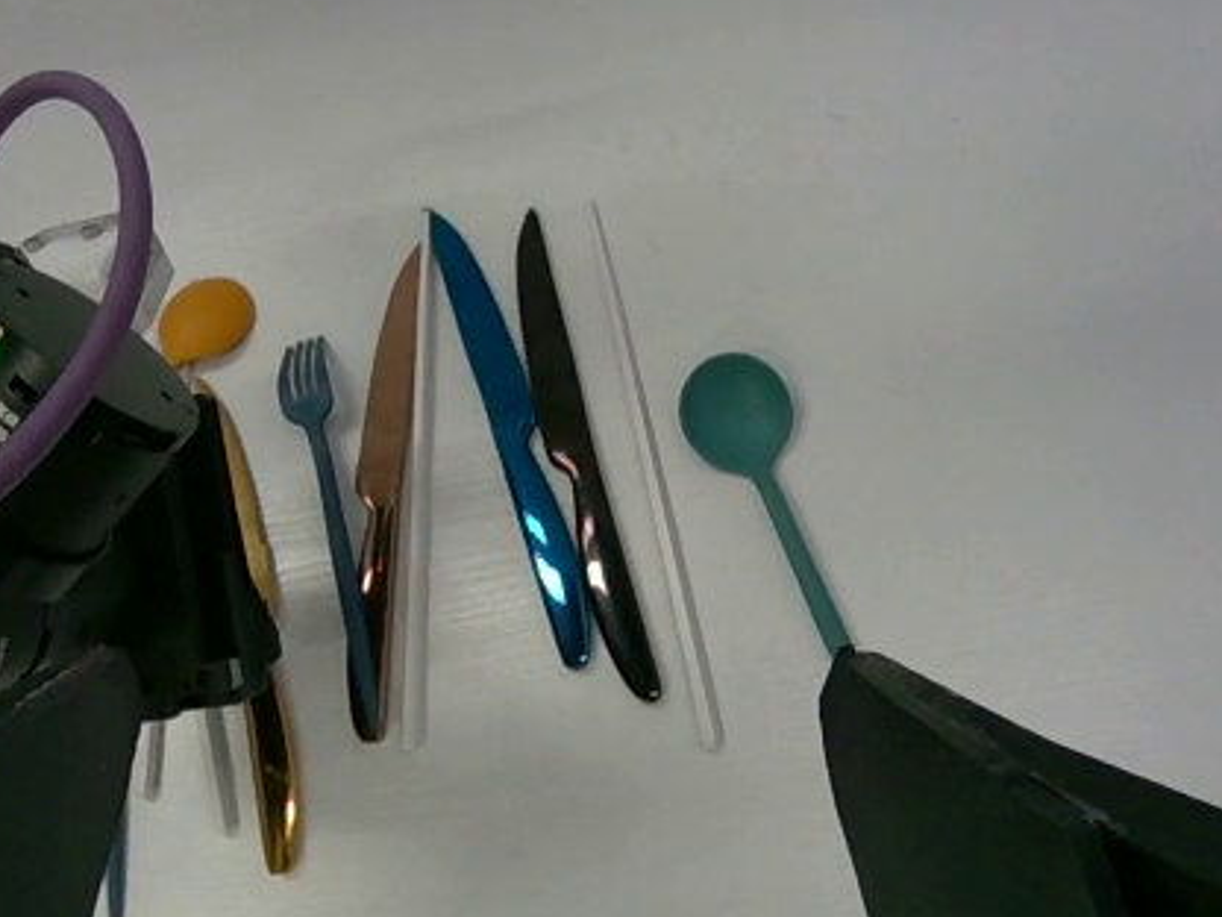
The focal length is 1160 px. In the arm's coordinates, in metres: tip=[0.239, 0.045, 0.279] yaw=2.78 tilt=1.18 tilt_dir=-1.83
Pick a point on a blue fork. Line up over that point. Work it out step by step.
Blue fork: pixel (301, 368)
Going straight down, the gripper lands at: (678, 808)
Gap right in the image ≈ -0.148 m
Gap up in the image ≈ 0.184 m
Image right, in the arm's axes = (cos(yaw), sin(yaw)) = (cos(2.78), sin(2.78)) = (-0.935, 0.354)
Image up, in the arm's axes = (-sin(yaw), cos(yaw)) = (-0.354, -0.935)
Move = gap right × image right + gap up × image up = -0.148 × (-0.935, 0.354) + 0.184 × (-0.354, -0.935) = (0.073, -0.224) m
New position = tip + move = (0.239, 0.045) + (0.073, -0.224) = (0.312, -0.179) m
Length of the move = √(0.073² + (-0.224)²) = 0.236 m
Lined up to begin with (within 0.02 m)? 0.236 ≥ 0.02, so no
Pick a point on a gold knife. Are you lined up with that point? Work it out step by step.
Gold knife: pixel (395, 371)
Going straight down, the gripper lands at: (678, 808)
Gap right in the image ≈ -0.108 m
Gap up in the image ≈ 0.181 m
Image right, in the arm's axes = (cos(yaw), sin(yaw)) = (cos(2.78), sin(2.78)) = (-0.935, 0.354)
Image up, in the arm's axes = (-sin(yaw), cos(yaw)) = (-0.354, -0.935)
Move = gap right × image right + gap up × image up = -0.108 × (-0.935, 0.354) + 0.181 × (-0.354, -0.935) = (0.037, -0.207) m
New position = tip + move = (0.239, 0.045) + (0.037, -0.207) = (0.276, -0.162) m
Length of the move = √(0.037² + (-0.207)²) = 0.210 m
Lined up (within 0.02 m)? 0.210 ≥ 0.02, so no
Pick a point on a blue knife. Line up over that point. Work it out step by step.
Blue knife: pixel (497, 368)
Going straight down, the gripper lands at: (678, 808)
Gap right in the image ≈ -0.064 m
Gap up in the image ≈ 0.177 m
Image right, in the arm's axes = (cos(yaw), sin(yaw)) = (cos(2.78), sin(2.78)) = (-0.935, 0.354)
Image up, in the arm's axes = (-sin(yaw), cos(yaw)) = (-0.354, -0.935)
Move = gap right × image right + gap up × image up = -0.064 × (-0.935, 0.354) + 0.177 × (-0.354, -0.935) = (-0.003, -0.188) m
New position = tip + move = (0.239, 0.045) + (-0.003, -0.188) = (0.236, -0.143) m
Length of the move = √((-0.003)² + (-0.188)²) = 0.188 m
Lined up to begin with (within 0.02 m)? 0.188 ≥ 0.02, so no
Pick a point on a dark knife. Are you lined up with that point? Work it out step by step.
Dark knife: pixel (544, 324)
Going straight down, the gripper lands at: (678, 808)
Gap right in the image ≈ -0.044 m
Gap up in the image ≈ 0.194 m
Image right, in the arm's axes = (cos(yaw), sin(yaw)) = (cos(2.78), sin(2.78)) = (-0.935, 0.354)
Image up, in the arm's axes = (-sin(yaw), cos(yaw)) = (-0.354, -0.935)
Move = gap right × image right + gap up × image up = -0.044 × (-0.935, 0.354) + 0.194 × (-0.354, -0.935) = (-0.028, -0.197) m
New position = tip + move = (0.239, 0.045) + (-0.028, -0.197) = (0.211, -0.152) m
Length of the move = √((-0.028)² + (-0.197)²) = 0.199 m
Lined up (within 0.02 m)? 0.199 ≥ 0.02, so no
